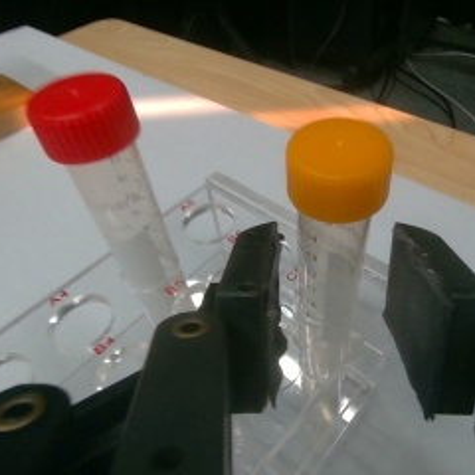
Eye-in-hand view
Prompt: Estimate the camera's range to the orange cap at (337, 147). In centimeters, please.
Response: 8.1 cm

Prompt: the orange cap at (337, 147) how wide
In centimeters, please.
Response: 1.9 cm

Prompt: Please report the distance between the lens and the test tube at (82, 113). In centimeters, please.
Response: 8.4 cm

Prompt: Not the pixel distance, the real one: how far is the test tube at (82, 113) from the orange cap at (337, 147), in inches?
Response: 2.0 in

